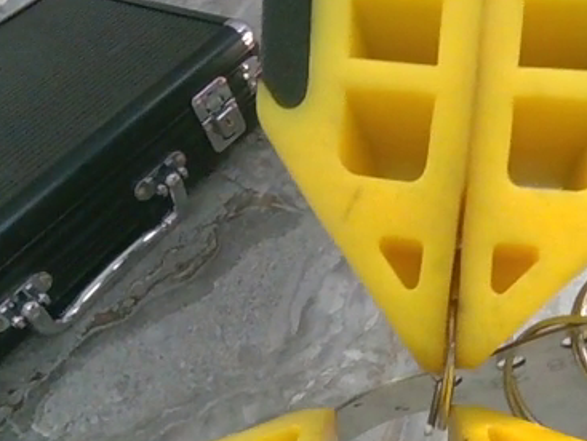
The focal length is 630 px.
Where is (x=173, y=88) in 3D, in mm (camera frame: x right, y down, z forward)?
(-65, -73, 354)

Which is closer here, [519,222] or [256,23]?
[519,222]

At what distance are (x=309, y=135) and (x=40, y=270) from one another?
0.942ft

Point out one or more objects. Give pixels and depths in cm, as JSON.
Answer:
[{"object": "black case", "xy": [5, 174], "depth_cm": 33.5}]

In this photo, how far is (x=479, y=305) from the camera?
6.9 cm

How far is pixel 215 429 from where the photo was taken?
0.940 feet

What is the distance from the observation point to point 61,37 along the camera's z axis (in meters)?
0.427

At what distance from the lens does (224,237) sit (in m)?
0.362

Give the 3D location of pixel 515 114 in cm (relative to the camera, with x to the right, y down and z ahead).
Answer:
(2.5, -1.2, 6.9)

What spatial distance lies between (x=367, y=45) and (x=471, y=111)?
0.054 feet

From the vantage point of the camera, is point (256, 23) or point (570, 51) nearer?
point (570, 51)

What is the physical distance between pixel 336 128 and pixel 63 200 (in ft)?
0.919

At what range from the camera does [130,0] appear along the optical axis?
0.439 metres

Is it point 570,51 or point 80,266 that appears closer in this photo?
point 570,51

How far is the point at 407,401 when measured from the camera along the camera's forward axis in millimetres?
268

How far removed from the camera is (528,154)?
0.250 ft

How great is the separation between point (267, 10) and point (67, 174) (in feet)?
0.906

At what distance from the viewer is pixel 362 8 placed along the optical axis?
0.235ft
